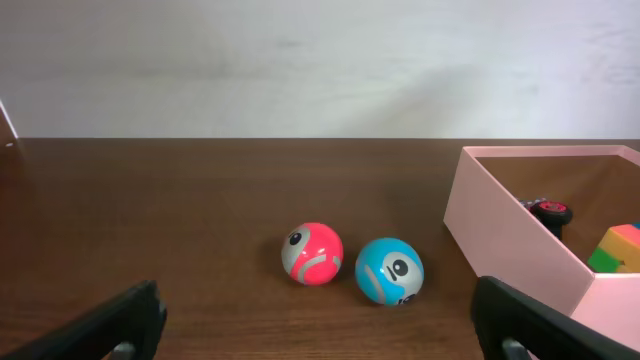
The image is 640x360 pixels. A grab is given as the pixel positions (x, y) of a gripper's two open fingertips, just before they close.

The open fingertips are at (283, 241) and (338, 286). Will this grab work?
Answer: Yes

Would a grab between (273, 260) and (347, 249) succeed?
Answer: Yes

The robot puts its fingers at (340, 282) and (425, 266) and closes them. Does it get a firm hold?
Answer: Yes

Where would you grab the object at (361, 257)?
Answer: [[345, 290], [425, 267]]

